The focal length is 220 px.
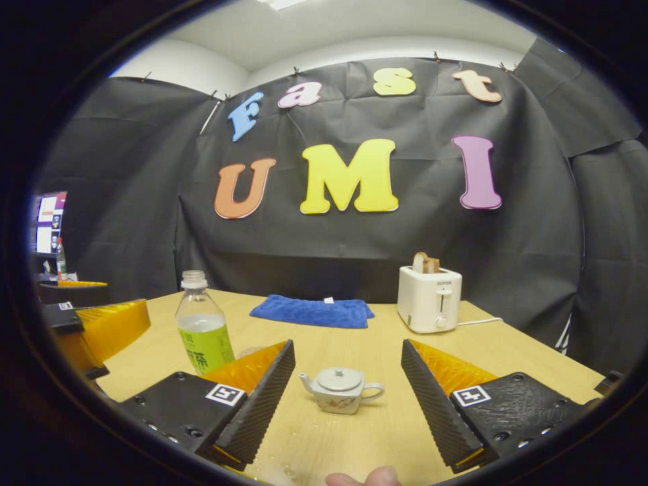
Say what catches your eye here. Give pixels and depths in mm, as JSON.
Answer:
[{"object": "teapot", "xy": [339, 390], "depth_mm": 173}]

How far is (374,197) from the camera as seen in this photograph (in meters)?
0.703

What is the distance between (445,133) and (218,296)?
3.722 ft

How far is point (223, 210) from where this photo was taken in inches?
36.15

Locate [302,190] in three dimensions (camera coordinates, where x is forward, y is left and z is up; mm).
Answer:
(799, 85, 226)

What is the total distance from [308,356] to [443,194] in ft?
2.138

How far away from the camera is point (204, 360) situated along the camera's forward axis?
0.179 metres

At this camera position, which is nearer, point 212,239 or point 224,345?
point 224,345

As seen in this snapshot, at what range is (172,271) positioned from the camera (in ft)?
3.172

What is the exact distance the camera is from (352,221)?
0.724 meters

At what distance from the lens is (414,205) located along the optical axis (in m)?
0.649

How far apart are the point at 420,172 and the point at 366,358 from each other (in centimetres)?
65.6

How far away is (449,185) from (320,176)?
0.466 m

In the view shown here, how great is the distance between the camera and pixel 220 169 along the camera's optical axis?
0.971m

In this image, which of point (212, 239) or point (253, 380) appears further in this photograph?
point (212, 239)

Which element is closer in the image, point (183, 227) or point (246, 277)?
point (246, 277)

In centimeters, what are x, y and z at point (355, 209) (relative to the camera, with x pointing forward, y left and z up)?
(72.5, -10.6, 13.1)

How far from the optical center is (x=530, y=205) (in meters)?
0.466
